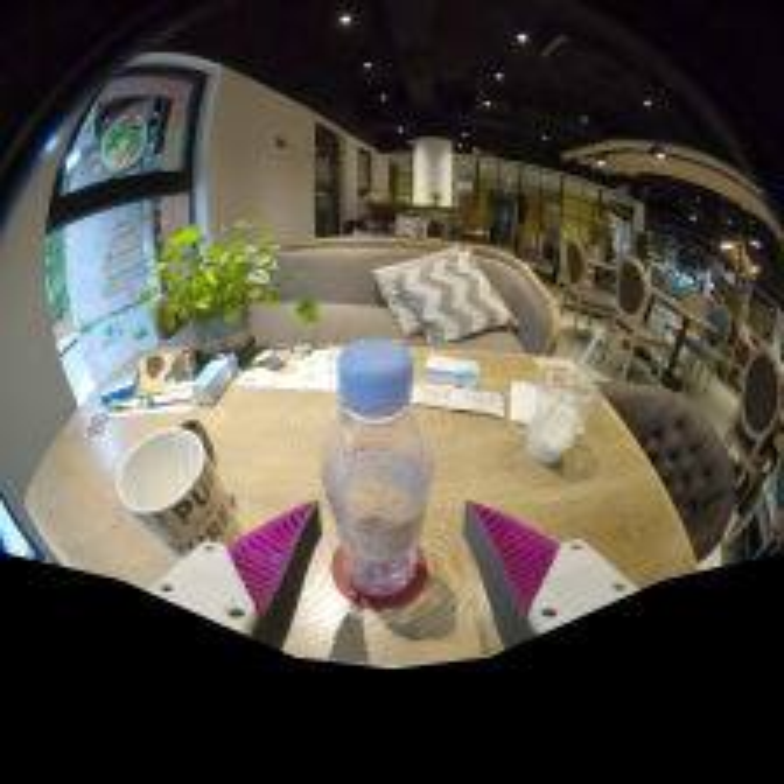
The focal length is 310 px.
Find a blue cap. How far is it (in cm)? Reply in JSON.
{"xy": [376, 362], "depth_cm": 11.6}
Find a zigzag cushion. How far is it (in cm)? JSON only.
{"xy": [446, 292], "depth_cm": 119.0}
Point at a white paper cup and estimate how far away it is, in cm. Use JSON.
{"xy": [166, 481], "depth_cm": 20.9}
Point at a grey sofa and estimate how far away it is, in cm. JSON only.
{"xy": [351, 288], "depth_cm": 144.9}
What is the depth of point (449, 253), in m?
1.302
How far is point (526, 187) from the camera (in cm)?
448.7
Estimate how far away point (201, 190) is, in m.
1.271
